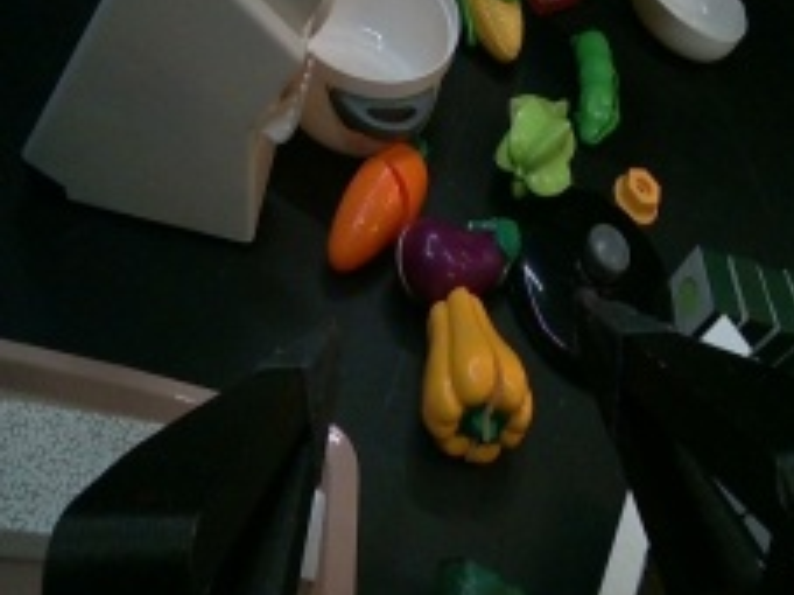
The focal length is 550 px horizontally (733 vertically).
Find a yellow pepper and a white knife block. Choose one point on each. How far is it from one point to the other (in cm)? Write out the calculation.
Yellow pepper: pixel (477, 397), depth ≈ 23.9 cm
White knife block: pixel (162, 110), depth ≈ 23.4 cm
Gap across the image ≈ 16.4 cm
Depth gap = 23.9 - 23.4 = 0.5 cm
Total distance = √(gap across the image² + depth gap²) = √(16.4² + 0.5²) = 16.4 cm
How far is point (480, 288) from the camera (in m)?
0.29
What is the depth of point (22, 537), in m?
0.19
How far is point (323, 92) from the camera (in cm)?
30.1
